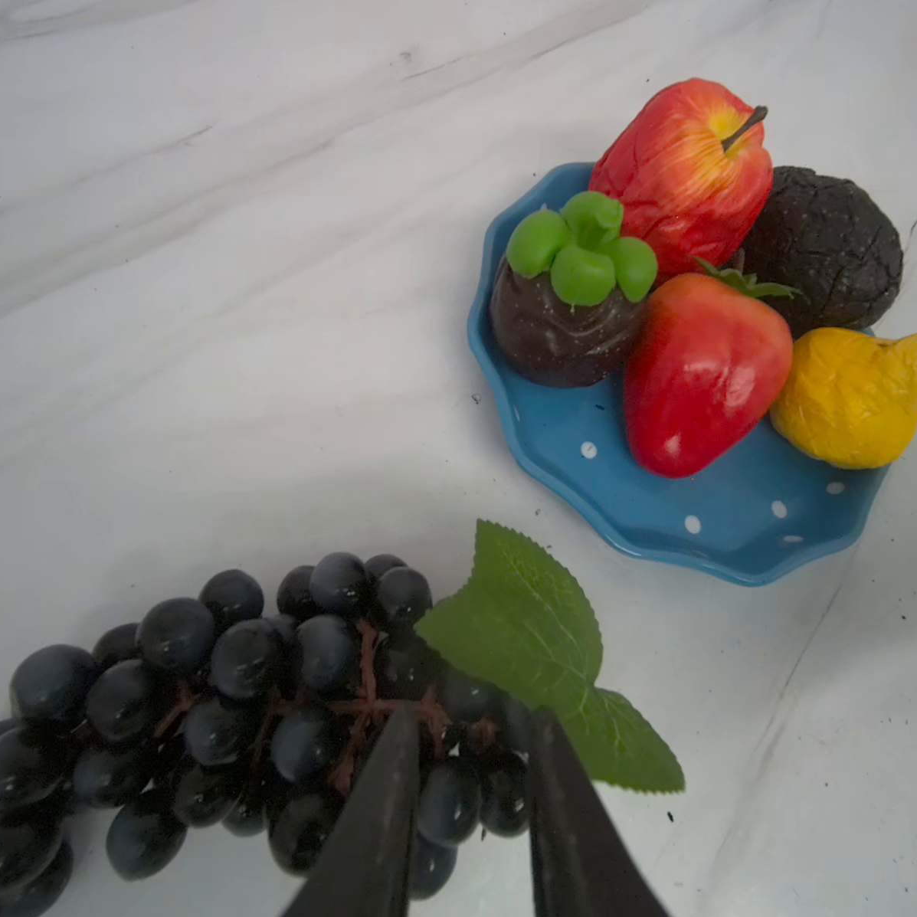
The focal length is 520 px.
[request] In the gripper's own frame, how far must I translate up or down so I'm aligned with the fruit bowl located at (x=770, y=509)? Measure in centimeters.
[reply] Go 3.4 cm down.
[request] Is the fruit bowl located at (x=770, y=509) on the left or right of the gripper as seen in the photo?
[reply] My answer: right.
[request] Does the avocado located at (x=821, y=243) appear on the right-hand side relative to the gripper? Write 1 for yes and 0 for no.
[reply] 1
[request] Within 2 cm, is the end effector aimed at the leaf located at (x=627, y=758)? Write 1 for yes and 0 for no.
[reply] 0
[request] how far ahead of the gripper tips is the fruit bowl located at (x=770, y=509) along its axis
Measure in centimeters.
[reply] Roughly 12.3 cm ahead of the tips.
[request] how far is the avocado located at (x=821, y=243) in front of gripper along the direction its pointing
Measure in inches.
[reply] 6.2 in along the approach axis.
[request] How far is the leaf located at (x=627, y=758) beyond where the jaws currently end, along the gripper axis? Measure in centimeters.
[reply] 0.7 cm or so.
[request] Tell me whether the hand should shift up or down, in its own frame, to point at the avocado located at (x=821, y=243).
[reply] The gripper should go up.
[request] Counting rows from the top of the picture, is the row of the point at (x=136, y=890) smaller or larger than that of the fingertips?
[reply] The row number is larger for the point at (x=136, y=890).
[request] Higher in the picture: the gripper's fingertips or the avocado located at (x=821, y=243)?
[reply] The avocado located at (x=821, y=243) is higher in the picture.
